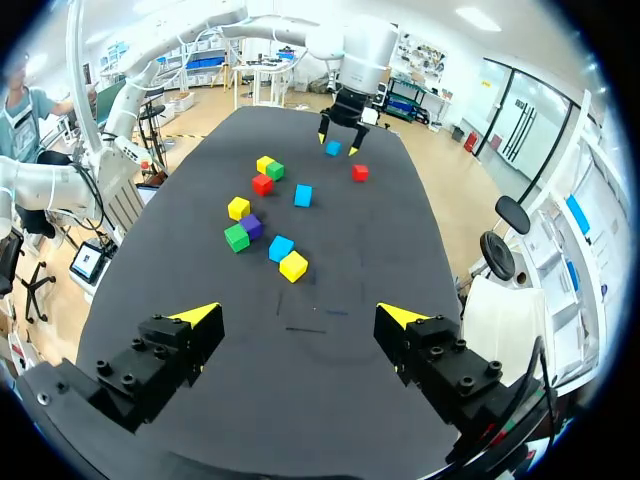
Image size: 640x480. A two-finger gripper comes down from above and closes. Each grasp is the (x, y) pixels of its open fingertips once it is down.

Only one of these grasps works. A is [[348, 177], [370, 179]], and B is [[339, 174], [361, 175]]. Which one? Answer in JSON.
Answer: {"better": "A", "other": "finger_hits_object"}

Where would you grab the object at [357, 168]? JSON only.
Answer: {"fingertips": [[350, 170], [368, 180]]}

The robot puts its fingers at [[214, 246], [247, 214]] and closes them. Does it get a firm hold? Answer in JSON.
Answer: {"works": false, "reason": "slips"}

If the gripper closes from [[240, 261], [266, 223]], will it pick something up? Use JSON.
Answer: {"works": false, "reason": "slips"}

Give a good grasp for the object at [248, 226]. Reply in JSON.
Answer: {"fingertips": [[231, 222], [257, 251]]}

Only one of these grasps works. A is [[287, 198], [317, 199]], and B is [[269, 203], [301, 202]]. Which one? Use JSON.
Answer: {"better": "A", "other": "finger_hits_object"}

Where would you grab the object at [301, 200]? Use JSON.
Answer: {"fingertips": [[290, 197], [314, 200]]}

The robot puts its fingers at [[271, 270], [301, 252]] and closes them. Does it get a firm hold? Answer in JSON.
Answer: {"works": true}

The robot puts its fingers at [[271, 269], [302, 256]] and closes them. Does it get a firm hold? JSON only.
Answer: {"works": true}

